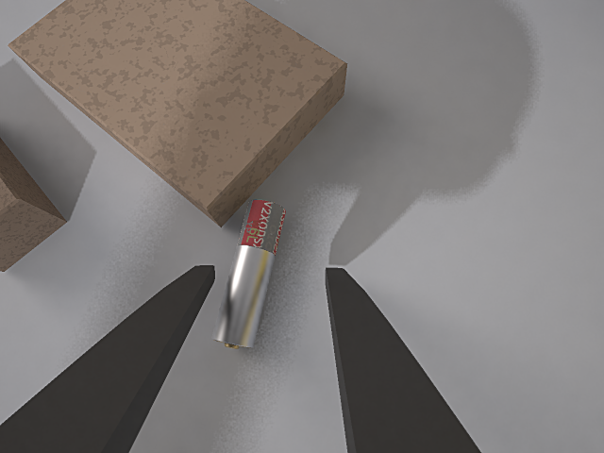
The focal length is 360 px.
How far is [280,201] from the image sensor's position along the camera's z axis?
0.466ft

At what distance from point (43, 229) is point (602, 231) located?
21.1 centimetres

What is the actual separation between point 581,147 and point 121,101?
18.3 cm

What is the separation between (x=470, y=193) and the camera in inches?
5.52

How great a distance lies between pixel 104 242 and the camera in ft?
0.457

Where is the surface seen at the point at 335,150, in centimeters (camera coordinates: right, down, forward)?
(1.4, -3.2, 14.8)

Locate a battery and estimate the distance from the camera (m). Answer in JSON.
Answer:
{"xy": [249, 275], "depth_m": 0.119}

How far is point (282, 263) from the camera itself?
0.440 feet

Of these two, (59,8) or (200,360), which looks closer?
(200,360)

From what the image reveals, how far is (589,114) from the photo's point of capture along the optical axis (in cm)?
14.9

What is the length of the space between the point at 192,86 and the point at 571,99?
6.20 inches

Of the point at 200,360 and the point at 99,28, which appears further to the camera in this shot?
the point at 99,28

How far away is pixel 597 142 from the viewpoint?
0.476 ft

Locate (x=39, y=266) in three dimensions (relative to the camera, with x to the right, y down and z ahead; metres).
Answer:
(-0.101, 0.015, 0.137)

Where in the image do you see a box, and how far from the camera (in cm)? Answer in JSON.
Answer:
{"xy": [189, 87], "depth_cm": 13.6}

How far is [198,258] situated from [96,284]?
0.129ft

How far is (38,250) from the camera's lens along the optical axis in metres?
0.139

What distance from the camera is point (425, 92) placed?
0.510 ft
